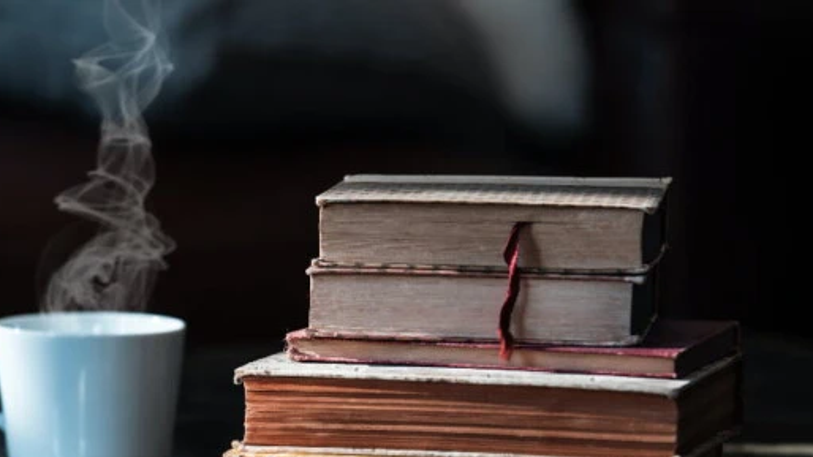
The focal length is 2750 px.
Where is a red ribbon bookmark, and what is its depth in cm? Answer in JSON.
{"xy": [510, 290], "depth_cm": 111.3}
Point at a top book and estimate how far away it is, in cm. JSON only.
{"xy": [491, 220], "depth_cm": 111.7}
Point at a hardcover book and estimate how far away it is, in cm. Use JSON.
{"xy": [487, 411], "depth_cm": 110.8}
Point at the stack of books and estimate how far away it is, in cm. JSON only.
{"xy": [491, 380], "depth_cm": 110.1}
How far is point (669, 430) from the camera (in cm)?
109.0
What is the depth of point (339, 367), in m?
1.122
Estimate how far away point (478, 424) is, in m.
1.110
